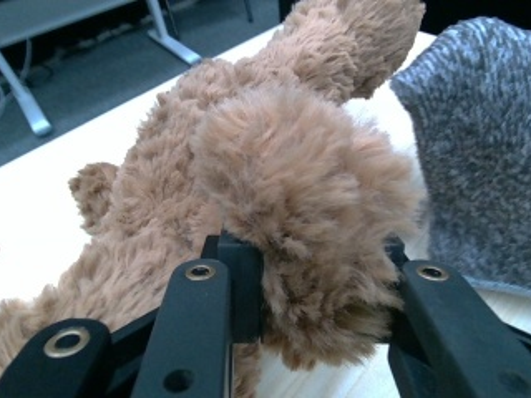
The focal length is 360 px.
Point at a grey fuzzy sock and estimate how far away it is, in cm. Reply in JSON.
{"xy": [503, 87], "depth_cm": 15.2}
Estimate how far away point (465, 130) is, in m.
0.158
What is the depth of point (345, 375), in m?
0.191
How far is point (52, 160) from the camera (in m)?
0.343
